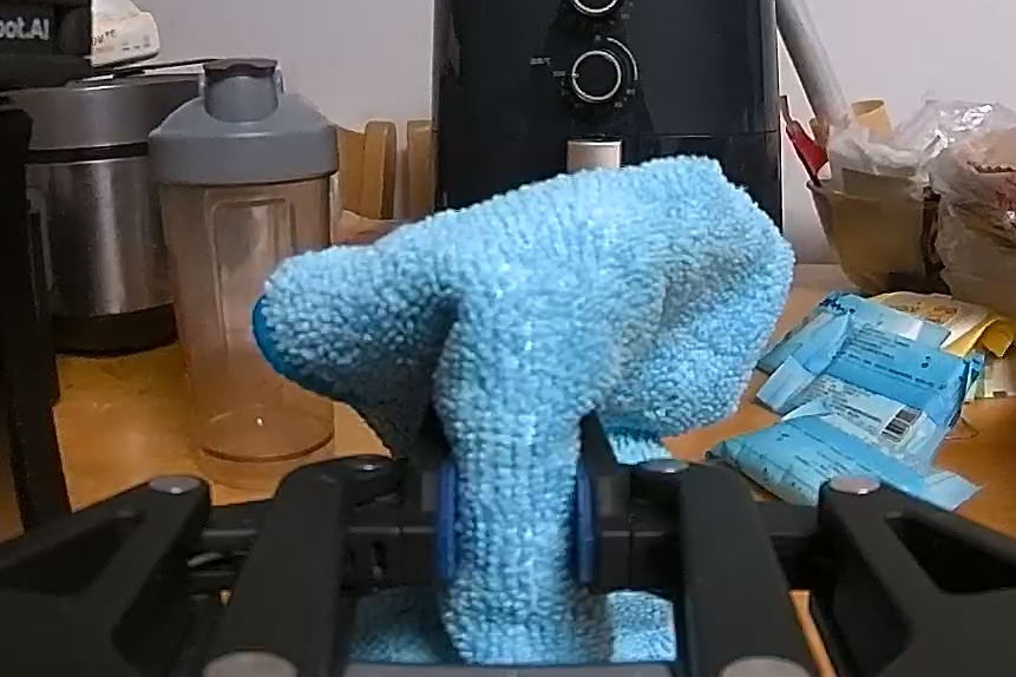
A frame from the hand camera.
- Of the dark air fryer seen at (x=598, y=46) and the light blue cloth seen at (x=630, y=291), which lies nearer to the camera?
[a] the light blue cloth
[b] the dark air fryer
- [a] the light blue cloth
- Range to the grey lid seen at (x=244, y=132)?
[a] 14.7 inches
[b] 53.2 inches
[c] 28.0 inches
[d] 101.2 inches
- [a] 14.7 inches
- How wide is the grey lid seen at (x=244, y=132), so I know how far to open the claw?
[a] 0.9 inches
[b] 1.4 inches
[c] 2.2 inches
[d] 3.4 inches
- [c] 2.2 inches
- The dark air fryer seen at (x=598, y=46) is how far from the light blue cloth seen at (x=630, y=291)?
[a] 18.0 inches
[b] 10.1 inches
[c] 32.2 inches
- [a] 18.0 inches
